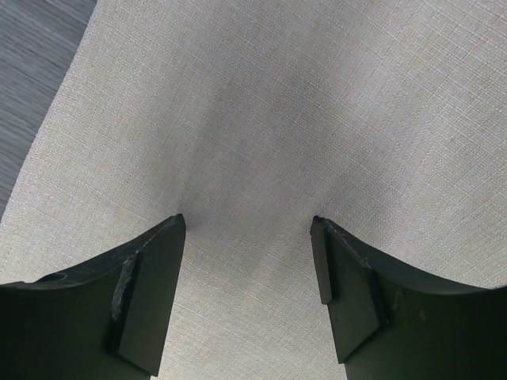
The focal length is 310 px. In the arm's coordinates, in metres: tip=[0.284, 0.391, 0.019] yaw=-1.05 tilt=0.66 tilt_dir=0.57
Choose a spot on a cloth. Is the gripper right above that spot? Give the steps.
Cloth: pixel (250, 118)
Where the gripper would land: (249, 224)
Error right in the image ~ 0.001 m
Error up in the image ~ 0.051 m
Image right, in the arm's axes = (cos(yaw), sin(yaw)) = (cos(-1.05), sin(-1.05)) = (0.498, -0.867)
Image up, in the arm's axes = (-sin(yaw), cos(yaw)) = (0.867, 0.498)
Move = error right * image right + error up * image up = 0.001 * (0.498, -0.867) + 0.051 * (0.867, 0.498) = (0.045, 0.025) m
Target = tip + move = (0.284, 0.391) + (0.045, 0.025) = (0.329, 0.416) m
Length of the move = sqrt(0.045**2 + 0.025**2) = 0.051 m
Lined up (within 0.02 m)? 0.051 >= 0.02, so no
